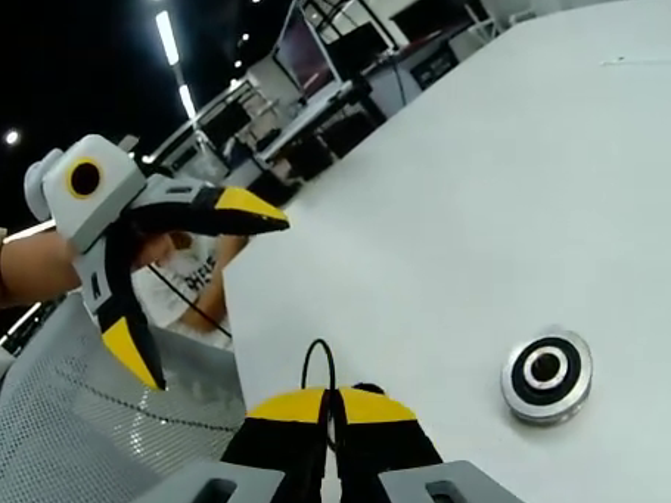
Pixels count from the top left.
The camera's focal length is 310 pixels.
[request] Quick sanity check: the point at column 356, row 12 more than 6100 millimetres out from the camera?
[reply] no
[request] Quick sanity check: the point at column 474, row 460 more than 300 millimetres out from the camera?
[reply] no
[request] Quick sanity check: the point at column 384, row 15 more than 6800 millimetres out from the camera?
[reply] no
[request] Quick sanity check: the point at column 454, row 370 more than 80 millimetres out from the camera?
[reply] yes
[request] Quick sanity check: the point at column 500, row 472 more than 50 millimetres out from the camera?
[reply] yes
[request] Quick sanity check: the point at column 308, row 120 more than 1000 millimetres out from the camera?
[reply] no
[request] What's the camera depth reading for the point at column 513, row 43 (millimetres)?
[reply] 538 millimetres
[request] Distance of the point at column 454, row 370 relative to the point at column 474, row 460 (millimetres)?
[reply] 53 millimetres
